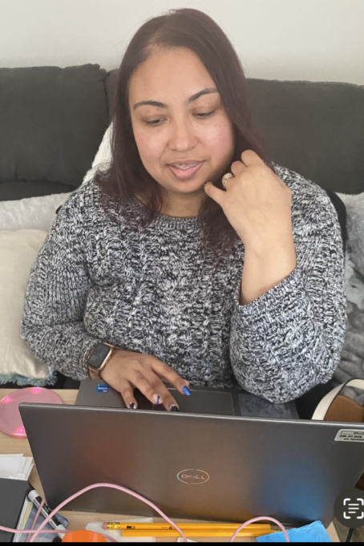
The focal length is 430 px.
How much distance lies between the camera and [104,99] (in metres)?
1.54

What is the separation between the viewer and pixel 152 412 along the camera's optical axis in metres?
0.46

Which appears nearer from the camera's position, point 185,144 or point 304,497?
point 304,497

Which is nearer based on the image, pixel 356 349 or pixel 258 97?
pixel 356 349

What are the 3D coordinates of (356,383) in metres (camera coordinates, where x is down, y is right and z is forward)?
(0.20, 0.31, 0.76)

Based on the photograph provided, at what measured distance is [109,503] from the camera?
1.93 feet

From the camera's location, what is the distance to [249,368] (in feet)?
2.59

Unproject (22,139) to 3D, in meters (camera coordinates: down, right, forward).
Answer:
(-0.48, -0.58, 1.55)

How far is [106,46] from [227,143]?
3.22 feet

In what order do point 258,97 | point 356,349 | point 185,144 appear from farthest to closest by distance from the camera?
point 258,97, point 356,349, point 185,144

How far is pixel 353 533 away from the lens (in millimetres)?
623

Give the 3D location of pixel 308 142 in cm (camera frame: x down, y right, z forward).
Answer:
(-43, 41, 139)

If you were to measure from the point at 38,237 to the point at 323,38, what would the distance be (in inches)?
45.2

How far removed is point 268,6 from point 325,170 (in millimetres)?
538

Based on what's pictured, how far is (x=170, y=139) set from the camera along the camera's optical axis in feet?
2.65

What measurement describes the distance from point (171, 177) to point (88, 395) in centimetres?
45

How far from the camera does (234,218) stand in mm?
747

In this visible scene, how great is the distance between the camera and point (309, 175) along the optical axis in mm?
1417

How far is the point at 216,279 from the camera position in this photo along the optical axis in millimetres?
909

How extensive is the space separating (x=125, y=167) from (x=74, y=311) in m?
0.36

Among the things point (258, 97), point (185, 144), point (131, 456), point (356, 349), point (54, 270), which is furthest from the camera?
point (258, 97)

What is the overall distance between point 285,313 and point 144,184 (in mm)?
464

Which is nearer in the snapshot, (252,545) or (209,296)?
(252,545)
